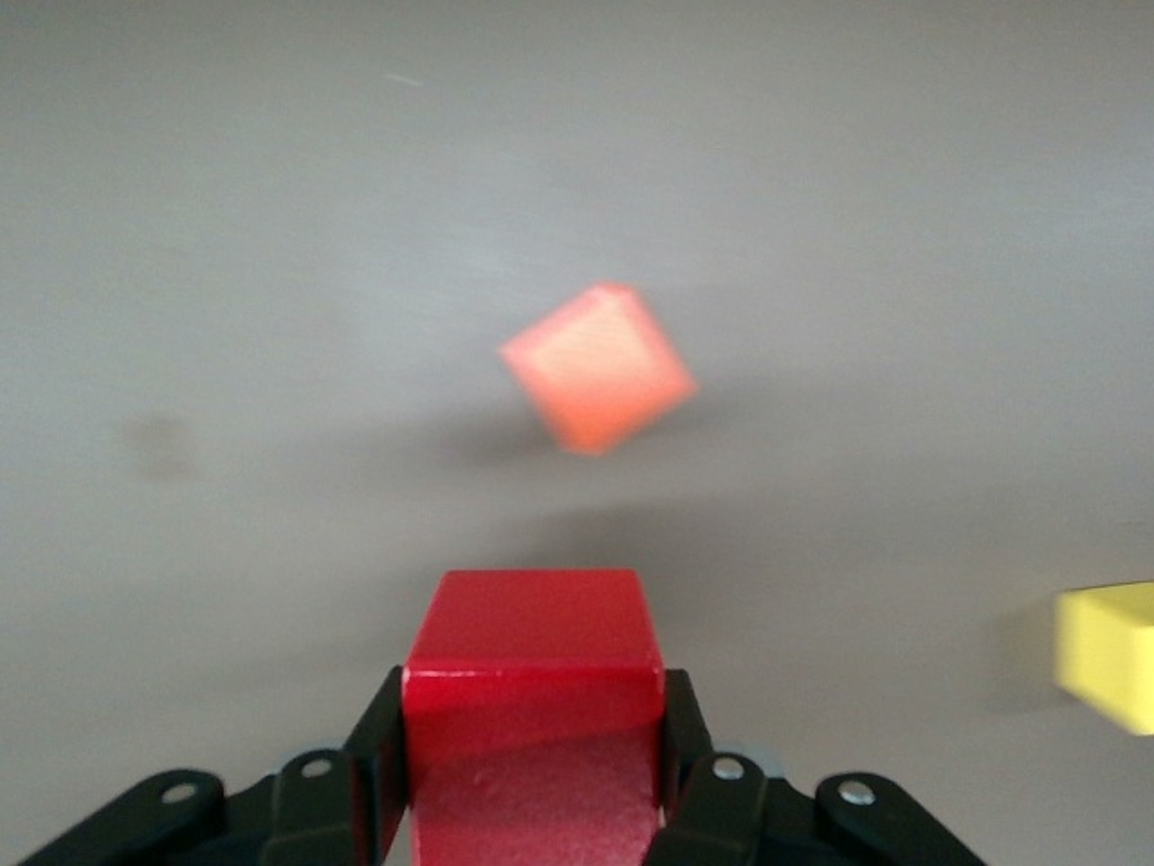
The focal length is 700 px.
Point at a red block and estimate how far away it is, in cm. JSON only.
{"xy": [534, 672], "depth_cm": 13.5}
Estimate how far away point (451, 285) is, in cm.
30.8
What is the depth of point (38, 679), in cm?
32.3
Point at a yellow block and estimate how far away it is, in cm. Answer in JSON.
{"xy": [1104, 666], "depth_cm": 33.2}
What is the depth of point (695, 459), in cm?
32.4
